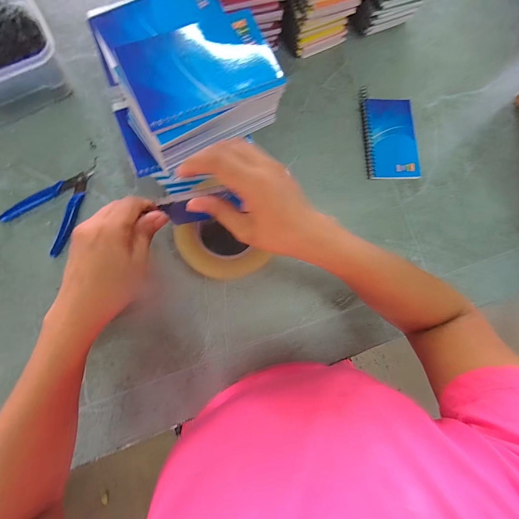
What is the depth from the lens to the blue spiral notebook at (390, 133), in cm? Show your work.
Edge pixels: (364, 87), (373, 179)
Actual span across the view: about 14.6 cm
Span in the image = sqrt((373 - 364)^2 + (179 - 87)^2) = 92 px
Focal length: about 260 px
Distance = focal length * actual span / span in the image = 260 * 14.6 / 92 = 41.3 cm
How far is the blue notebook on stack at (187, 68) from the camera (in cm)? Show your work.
Edge pixels: (133, 99), (261, 35)
Actual span across the view: about 12.8 cm
Span in the image = sqrt((261 - 133)^2 + (99 - 35)^2) = 143 px
Distance = focal length * actual span / span in the image = 260 * 12.8 / 143 = 23.3 cm
